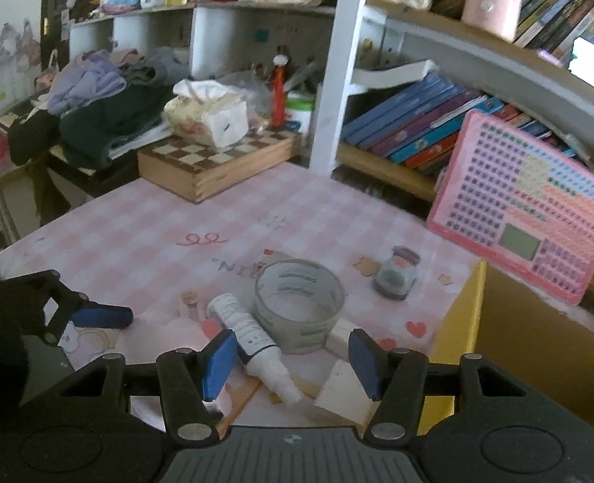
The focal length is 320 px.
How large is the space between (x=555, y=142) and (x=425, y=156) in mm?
254

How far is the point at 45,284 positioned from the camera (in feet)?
0.535

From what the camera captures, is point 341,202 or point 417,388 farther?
point 341,202

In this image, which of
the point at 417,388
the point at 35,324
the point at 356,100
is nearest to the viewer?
the point at 417,388

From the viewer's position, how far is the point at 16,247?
1.060 feet

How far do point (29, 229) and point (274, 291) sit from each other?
1.394m

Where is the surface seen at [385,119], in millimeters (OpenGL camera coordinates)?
(167, 232, -579)

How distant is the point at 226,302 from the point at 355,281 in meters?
0.163

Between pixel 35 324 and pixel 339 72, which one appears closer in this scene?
pixel 35 324

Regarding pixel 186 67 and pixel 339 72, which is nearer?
pixel 339 72

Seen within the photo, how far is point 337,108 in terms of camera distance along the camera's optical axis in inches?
20.74

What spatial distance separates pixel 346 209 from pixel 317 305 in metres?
0.213

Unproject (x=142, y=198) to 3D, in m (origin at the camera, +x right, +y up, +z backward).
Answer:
(-0.231, 0.066, -0.450)

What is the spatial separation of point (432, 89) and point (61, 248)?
629mm

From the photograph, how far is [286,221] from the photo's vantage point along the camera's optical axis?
45.8 cm

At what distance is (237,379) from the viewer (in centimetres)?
25.6

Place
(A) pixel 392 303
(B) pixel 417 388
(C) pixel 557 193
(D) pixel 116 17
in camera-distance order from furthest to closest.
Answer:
(D) pixel 116 17 > (C) pixel 557 193 > (A) pixel 392 303 > (B) pixel 417 388

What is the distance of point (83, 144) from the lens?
47.4cm

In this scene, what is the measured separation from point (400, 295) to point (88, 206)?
0.445m

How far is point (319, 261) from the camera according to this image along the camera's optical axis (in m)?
0.398

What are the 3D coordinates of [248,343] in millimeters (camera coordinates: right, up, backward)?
(-39, -82, -254)

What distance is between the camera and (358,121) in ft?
1.994

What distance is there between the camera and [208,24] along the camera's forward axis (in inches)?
26.70
